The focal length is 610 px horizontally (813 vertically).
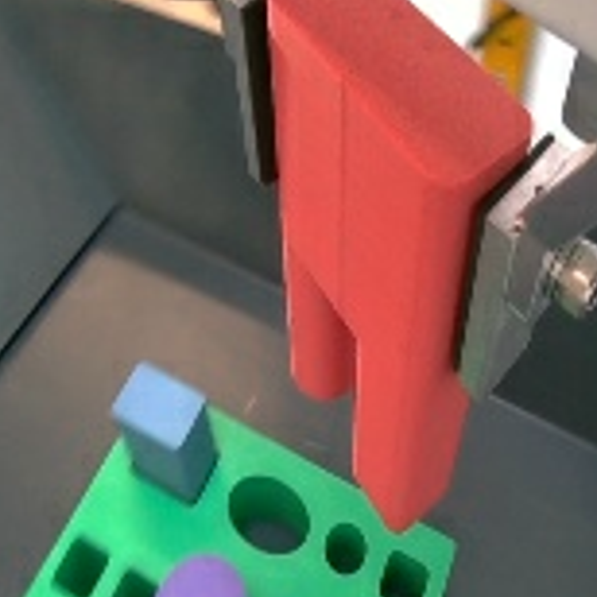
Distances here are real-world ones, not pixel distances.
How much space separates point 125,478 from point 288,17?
0.325 metres

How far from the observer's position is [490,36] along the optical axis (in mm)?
431

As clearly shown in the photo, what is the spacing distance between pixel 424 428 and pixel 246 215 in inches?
15.79

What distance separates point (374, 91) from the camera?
0.116 metres

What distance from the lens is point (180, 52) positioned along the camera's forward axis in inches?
19.46

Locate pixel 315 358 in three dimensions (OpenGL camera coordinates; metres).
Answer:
(0.006, -0.014, -0.191)

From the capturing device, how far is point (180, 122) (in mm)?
525

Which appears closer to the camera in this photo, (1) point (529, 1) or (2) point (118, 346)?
(1) point (529, 1)

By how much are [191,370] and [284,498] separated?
5.43 inches

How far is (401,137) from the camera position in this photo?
0.109 m

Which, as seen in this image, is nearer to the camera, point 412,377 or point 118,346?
point 412,377

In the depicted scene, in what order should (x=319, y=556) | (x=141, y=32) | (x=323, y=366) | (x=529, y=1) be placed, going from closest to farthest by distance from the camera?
1. (x=529, y=1)
2. (x=323, y=366)
3. (x=319, y=556)
4. (x=141, y=32)

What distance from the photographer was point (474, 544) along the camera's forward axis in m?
0.421

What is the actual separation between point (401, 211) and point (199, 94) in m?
0.415

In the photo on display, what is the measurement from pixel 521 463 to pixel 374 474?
0.322 meters

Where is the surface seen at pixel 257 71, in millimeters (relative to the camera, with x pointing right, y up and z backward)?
(-10, 41, -152)

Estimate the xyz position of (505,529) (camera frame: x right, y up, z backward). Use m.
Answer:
(0.152, -0.127, -0.425)

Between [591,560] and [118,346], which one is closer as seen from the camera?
[591,560]

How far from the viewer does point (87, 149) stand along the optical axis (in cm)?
59.4

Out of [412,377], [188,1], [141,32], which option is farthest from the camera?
[188,1]

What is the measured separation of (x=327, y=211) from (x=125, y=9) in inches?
16.44

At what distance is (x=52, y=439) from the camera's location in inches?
18.89

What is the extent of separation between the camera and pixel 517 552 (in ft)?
1.362
